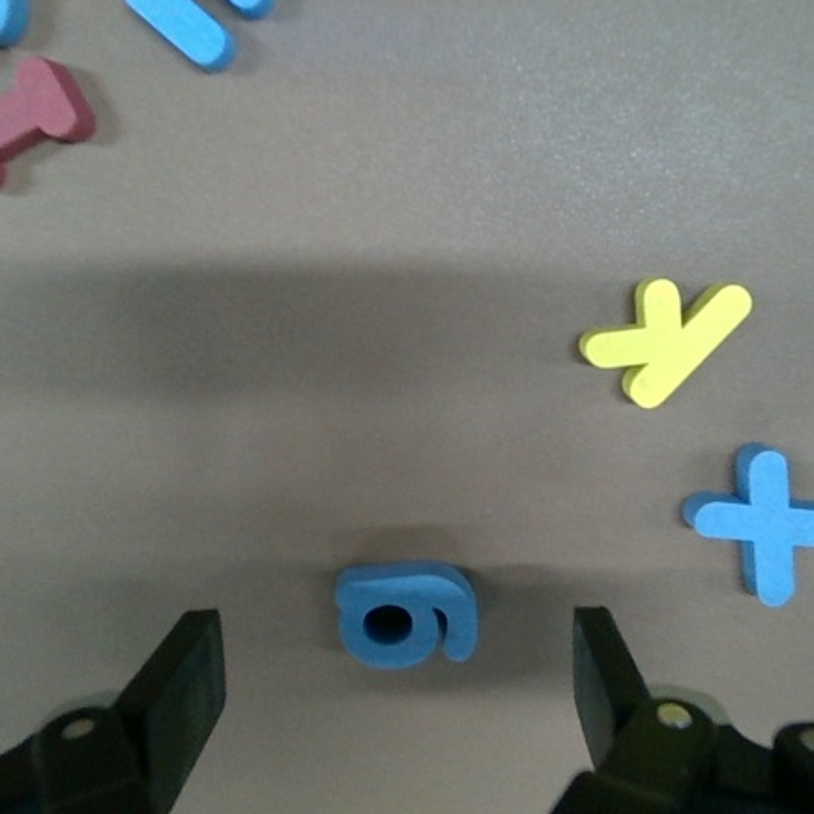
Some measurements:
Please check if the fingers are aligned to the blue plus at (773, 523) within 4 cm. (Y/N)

N

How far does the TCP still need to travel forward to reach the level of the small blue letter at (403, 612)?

roughly 1.2 cm

